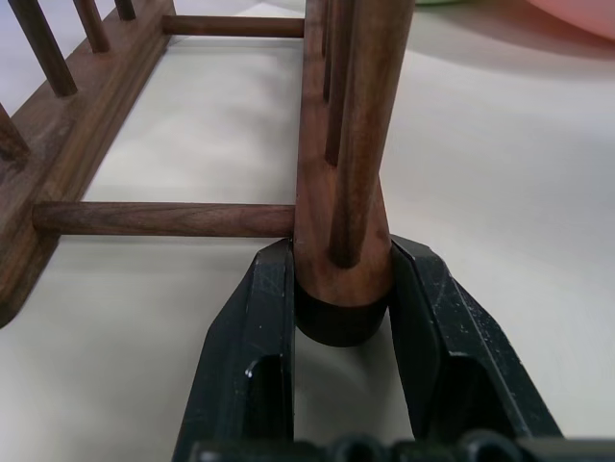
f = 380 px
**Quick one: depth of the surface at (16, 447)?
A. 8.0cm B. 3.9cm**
A

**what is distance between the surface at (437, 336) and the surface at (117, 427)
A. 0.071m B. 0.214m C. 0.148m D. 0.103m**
A

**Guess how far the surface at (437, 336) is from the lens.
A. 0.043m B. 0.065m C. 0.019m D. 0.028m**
B

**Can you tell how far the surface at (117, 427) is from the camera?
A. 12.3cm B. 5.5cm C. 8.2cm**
C

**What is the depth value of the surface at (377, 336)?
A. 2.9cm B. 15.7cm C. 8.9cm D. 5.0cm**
C

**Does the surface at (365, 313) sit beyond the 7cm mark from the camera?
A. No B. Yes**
B

